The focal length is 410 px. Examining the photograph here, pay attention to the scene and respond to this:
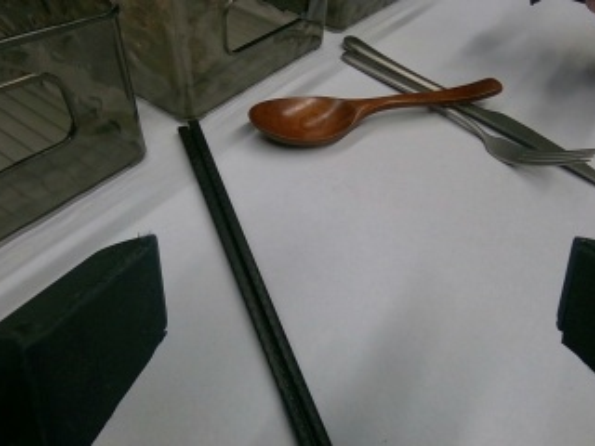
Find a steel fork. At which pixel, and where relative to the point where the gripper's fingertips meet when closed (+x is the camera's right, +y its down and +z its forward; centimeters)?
(510,151), offset (12.0, -5.4, 13.9)

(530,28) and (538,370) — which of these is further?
(530,28)

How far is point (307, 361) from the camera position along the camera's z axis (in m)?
0.162

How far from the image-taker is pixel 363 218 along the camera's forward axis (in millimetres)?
212

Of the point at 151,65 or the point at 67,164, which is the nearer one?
the point at 67,164

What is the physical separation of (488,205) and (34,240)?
23.1 cm

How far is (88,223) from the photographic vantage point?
19.8 cm

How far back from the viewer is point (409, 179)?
234mm

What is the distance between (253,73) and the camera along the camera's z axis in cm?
27.1

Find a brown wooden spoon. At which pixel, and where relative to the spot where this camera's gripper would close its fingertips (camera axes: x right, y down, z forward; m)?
[341, 112], offset (0.009, -0.074, 0.129)

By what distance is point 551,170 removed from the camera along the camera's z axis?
248mm

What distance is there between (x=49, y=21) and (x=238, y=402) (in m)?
0.203

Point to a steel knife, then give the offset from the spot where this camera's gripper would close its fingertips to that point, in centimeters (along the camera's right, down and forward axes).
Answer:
(584, 171), offset (16.5, -4.0, 13.0)

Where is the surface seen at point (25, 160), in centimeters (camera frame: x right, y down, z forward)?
(-11.1, -2.6, 17.2)

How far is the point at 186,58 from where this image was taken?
219mm

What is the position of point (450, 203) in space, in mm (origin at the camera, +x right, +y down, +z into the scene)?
(87, -11, 223)

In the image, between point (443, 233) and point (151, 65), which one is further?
point (151, 65)

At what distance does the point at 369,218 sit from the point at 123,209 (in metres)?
0.124

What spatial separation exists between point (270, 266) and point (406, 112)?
0.157 metres

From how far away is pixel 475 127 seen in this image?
26.6cm
